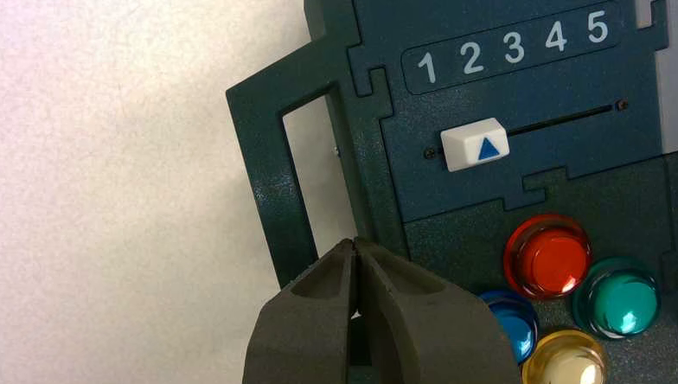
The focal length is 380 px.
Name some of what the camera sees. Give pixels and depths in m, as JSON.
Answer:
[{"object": "white slider", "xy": [475, 143], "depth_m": 0.117}]

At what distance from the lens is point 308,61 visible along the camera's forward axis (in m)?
0.12

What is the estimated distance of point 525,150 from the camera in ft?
0.44

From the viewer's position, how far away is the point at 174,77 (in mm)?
200

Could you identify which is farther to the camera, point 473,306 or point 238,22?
point 238,22

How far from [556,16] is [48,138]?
24.5cm

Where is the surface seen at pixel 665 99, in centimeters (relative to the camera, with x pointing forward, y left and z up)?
(13.6, -11.7, 3.3)

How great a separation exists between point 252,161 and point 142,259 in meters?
0.13

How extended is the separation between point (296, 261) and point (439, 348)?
72mm

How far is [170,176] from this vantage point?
209 millimetres

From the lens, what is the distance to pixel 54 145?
200mm

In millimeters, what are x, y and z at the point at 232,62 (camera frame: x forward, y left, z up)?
(202, 58, 71)

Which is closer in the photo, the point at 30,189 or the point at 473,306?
the point at 473,306

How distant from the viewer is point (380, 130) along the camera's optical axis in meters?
0.13

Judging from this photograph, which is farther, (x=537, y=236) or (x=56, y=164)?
(x=56, y=164)

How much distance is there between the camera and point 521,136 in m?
0.13

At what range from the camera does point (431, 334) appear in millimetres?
73

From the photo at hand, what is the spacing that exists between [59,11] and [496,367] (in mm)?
247
